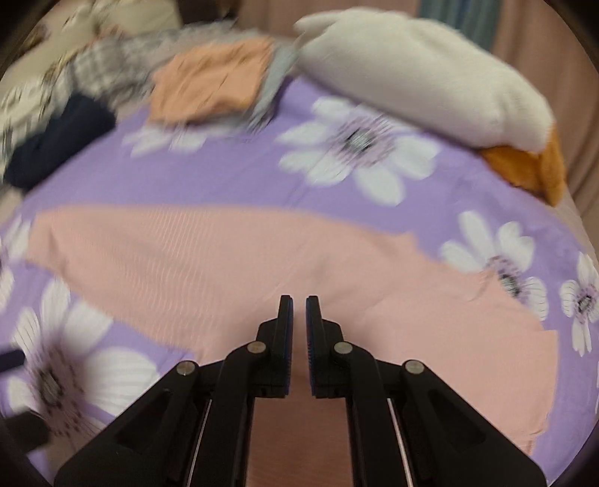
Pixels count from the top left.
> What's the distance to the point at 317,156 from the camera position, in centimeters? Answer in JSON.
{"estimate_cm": 31.0}
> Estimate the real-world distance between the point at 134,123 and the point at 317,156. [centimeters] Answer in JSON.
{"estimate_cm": 44.7}
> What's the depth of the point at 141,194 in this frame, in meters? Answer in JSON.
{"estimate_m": 0.248}
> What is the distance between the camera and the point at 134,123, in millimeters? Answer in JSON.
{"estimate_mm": 375}
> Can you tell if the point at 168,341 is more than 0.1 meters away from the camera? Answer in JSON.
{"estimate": true}
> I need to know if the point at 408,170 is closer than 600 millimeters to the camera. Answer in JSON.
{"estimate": true}
